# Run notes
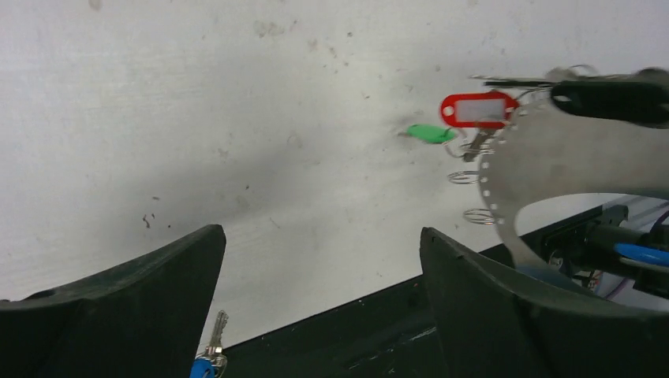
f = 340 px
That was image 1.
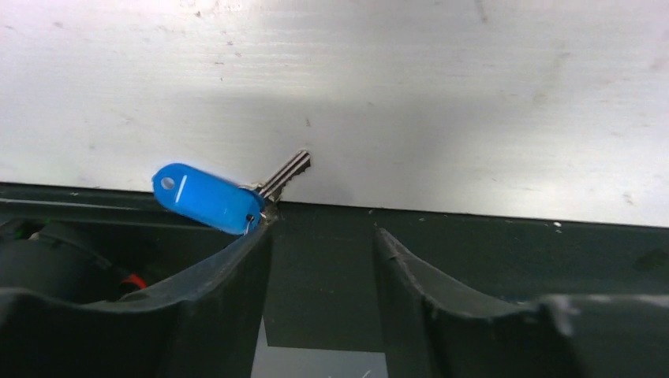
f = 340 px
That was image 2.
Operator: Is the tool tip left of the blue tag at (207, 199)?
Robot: no
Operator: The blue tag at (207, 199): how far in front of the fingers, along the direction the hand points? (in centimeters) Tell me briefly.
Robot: 1.3 cm ahead.
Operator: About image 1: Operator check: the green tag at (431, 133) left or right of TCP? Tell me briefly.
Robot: Right.
